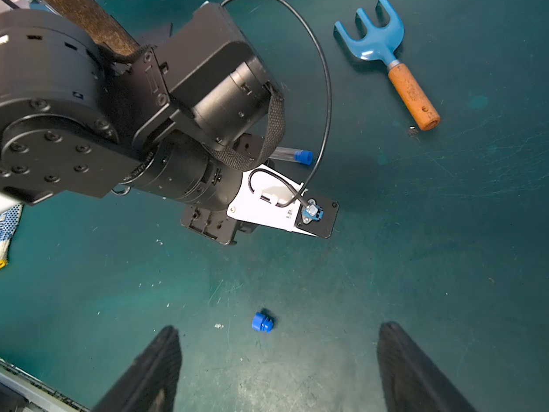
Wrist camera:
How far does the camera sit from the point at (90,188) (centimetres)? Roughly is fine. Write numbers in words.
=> Seventeen centimetres.
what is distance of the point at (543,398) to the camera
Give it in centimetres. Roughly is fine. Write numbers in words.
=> Twenty-five centimetres.
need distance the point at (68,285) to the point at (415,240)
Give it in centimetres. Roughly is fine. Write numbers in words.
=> Forty-nine centimetres.
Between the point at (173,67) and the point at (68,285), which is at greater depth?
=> The point at (68,285).
